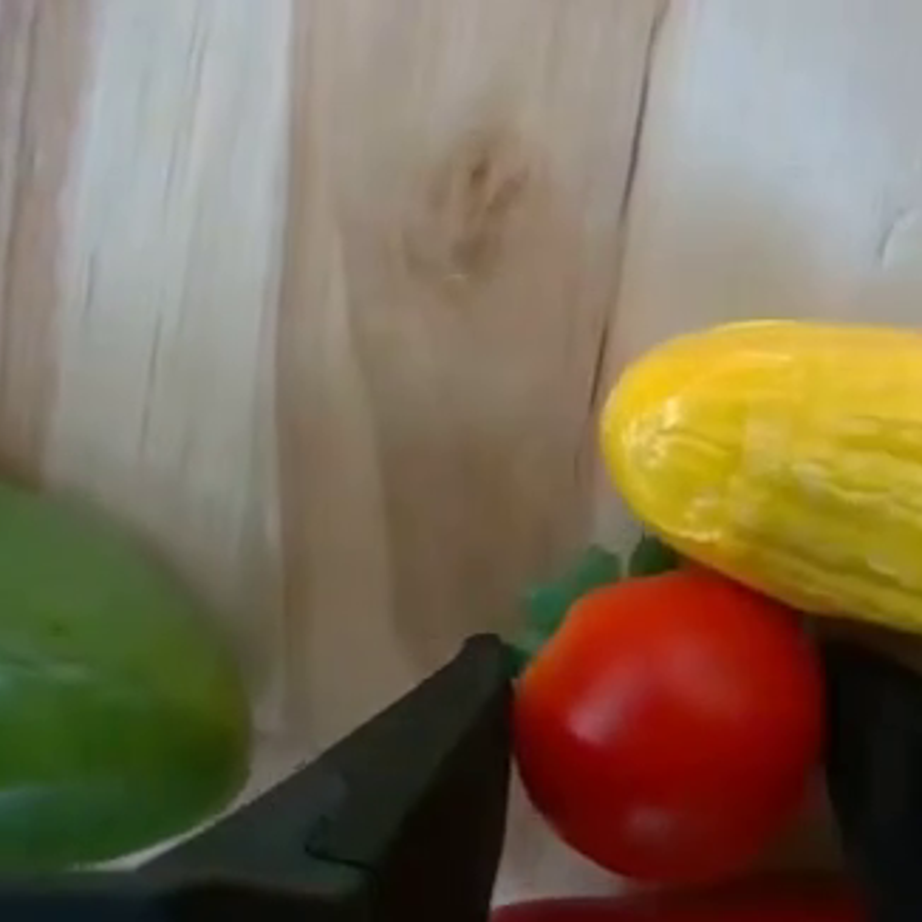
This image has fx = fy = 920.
The camera's distance to the tomato at [668, 697] comes out to 8 cm.
